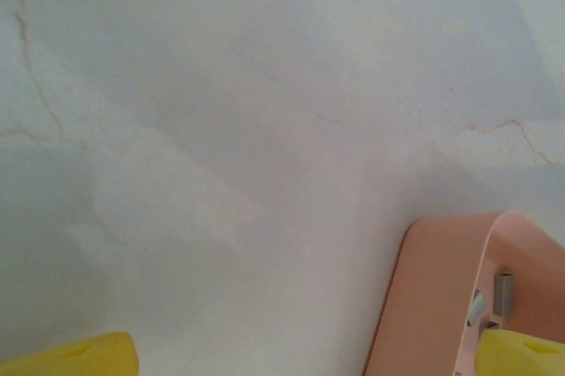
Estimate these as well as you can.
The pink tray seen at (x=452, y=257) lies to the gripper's right.
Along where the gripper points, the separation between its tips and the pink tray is 0.058 m.
